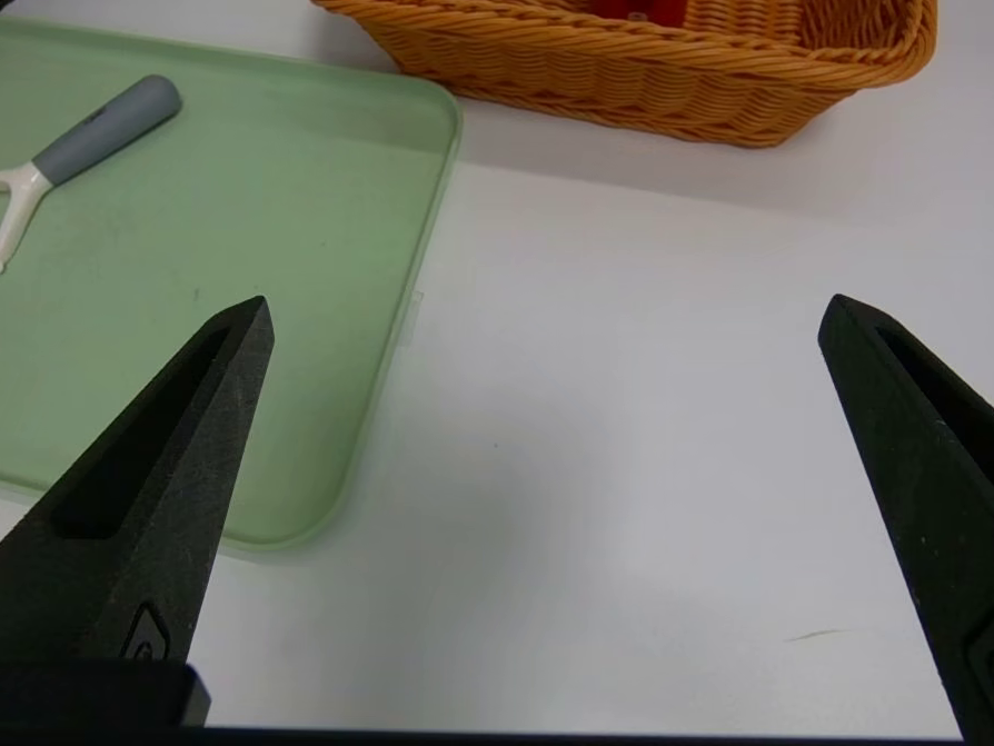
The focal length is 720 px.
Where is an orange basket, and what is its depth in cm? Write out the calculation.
Location: (654, 69)
Edges: (379, 46), (935, 46)
Size in the image = 935 - 379 = 556 px
Real size ≈ 26.2 cm
Depth = focal length * real size / size in the image = 720 * 26.2 / 556 = 33.9 cm
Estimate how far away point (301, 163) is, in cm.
39.6
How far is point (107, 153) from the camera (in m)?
0.40
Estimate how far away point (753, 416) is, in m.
0.33
